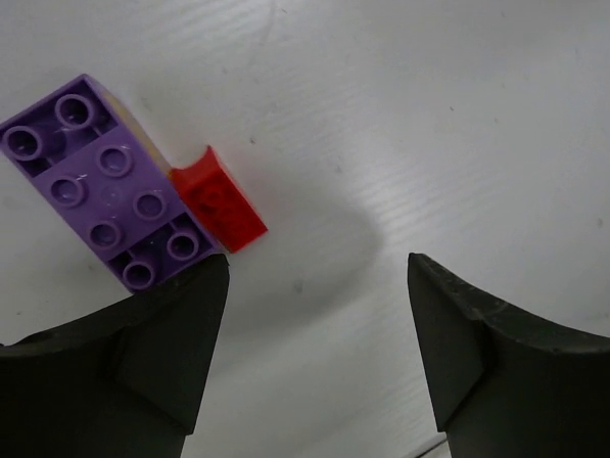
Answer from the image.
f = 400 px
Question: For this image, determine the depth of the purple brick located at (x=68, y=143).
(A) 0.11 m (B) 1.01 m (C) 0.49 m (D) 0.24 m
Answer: A

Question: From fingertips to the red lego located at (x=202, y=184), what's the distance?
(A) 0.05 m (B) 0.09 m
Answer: A

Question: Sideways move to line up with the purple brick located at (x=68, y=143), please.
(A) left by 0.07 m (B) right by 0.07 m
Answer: A

